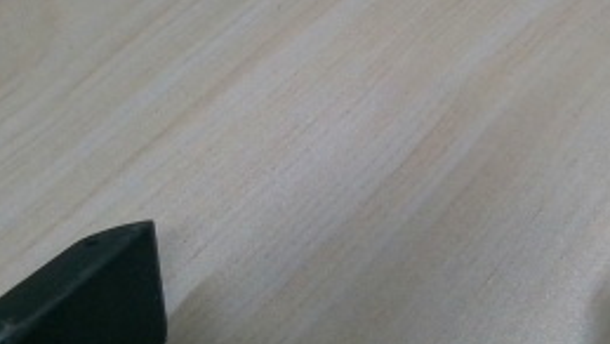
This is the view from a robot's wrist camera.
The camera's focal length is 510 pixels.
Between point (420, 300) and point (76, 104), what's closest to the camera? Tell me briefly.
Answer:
Looking at point (420, 300) and point (76, 104), the camera sits closer to point (420, 300).
